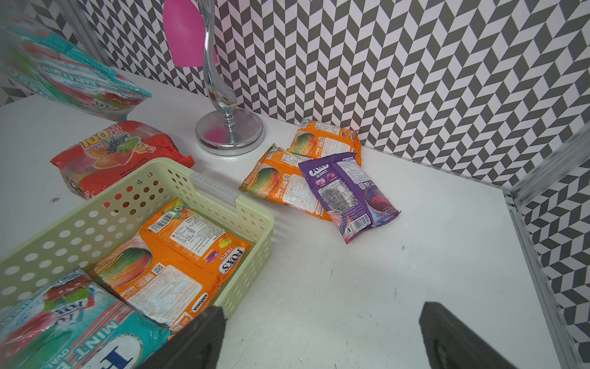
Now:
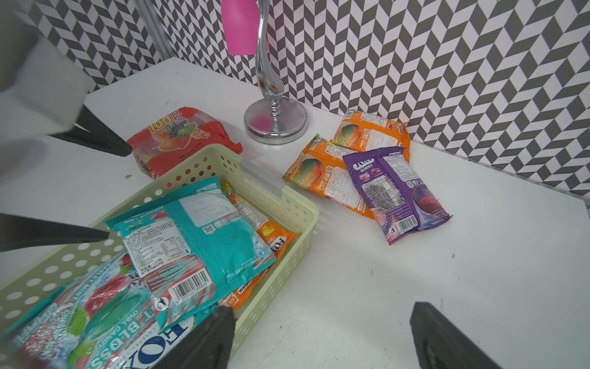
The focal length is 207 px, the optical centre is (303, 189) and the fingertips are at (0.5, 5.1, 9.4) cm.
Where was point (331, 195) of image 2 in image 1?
[289, 201]
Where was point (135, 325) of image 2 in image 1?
[64, 366]
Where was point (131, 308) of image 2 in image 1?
[59, 348]
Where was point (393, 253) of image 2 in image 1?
[351, 251]
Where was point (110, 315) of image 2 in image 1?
[31, 360]
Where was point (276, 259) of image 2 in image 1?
[233, 270]
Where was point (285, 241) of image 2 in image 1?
[243, 252]
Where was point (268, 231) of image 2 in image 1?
[224, 243]
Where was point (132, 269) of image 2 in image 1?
[60, 303]
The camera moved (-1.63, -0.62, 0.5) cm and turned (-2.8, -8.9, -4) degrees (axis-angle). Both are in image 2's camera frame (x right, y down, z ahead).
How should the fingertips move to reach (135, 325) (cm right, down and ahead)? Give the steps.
Same point in image 1: (64, 366)
Lens distortion: small, but non-square pixels can throw off triangulation
Depth ≈ 21.2 cm
Right of the camera ≈ -17.4 cm
Down from the camera ≈ 13.0 cm
From the fingertips = (right, down, depth) − fingertips = (-17.4, 13.0, 21.2) − (0.5, 5.1, 9.4) = (-17.9, 7.9, 11.8) cm
Between the fingers? no
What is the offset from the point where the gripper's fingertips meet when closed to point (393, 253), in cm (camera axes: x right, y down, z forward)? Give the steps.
Same point in image 1: (351, 251)
Lens distortion: small
With the camera's turn undone = (351, 251) rotated by (2.8, 8.9, 4) degrees = (381, 247)
Disparity in x = 381 − 393 = -12 px
Pixels from centre = 381 − 303 = 78 px
Depth = (focal length × move right − pixels from centre × move ahead) ÷ disparity = (207 × (-1.63) − 78 × 0.5) ÷ (-12) = (-337.41 − 39) ÷ (-12) = -376.41 ÷ (-12) = 31.4 cm
Right of the camera ≈ 13.6 cm
Down from the camera ≈ 9.0 cm
From the fingertips = (right, down, depth) − fingertips = (13.6, 9.0, 31.4) − (0.5, 5.1, 9.4) = (13.1, 3.9, 22.0) cm
Between the fingers? no
